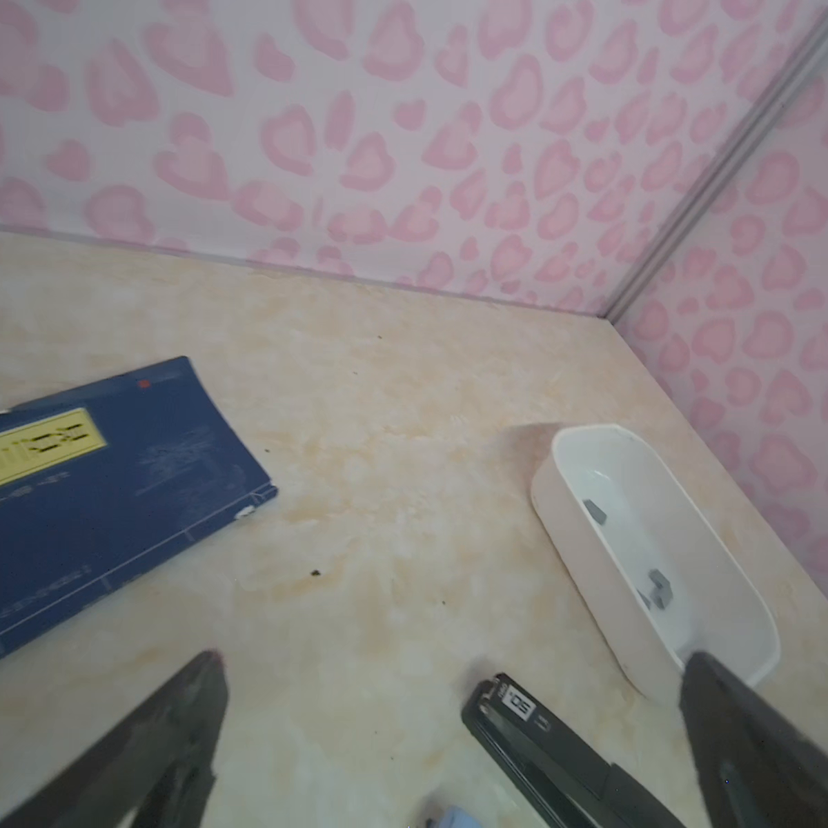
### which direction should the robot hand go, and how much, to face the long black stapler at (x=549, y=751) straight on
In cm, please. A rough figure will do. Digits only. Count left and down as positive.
(-6, 22)

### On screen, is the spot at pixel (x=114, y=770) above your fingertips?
no

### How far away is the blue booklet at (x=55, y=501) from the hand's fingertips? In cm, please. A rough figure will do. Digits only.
30

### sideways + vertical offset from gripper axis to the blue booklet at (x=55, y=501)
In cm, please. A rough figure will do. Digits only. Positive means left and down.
(23, 8)

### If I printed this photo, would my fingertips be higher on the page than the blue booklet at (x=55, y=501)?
no

